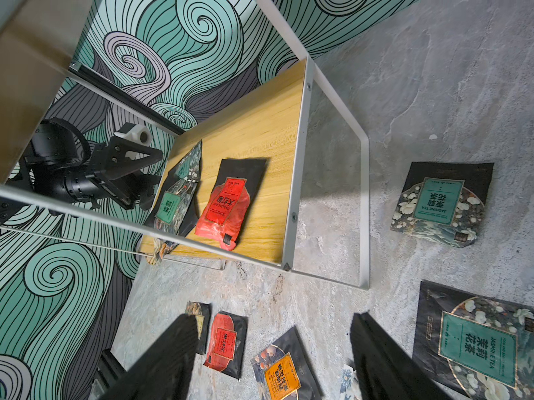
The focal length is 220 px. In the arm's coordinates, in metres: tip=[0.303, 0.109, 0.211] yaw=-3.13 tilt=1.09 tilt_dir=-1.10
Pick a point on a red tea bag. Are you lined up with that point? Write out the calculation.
Red tea bag: pixel (225, 203)
Where the gripper would land, going straight down: (396, 321)
Error right in the picture ≈ -0.098 m
Error up in the picture ≈ 0.098 m
Picture right, in the arm's axes = (cos(yaw), sin(yaw)) = (cos(-3.13), sin(-3.13)) = (-1.000, -0.012)
Picture up, in the arm's axes = (-sin(yaw), cos(yaw)) = (0.012, -1.000)
Move = error right × picture right + error up × picture up = -0.098 × (-1.000, -0.012) + 0.098 × (0.012, -1.000) = (0.099, -0.097) m
New position = tip + move = (0.303, 0.109) + (0.099, -0.097) = (0.402, 0.012) m
Distance to move = √(0.099² + (-0.097)²) = 0.139 m
Lined up (within 0.02 m)? 0.139 ≥ 0.02, so no
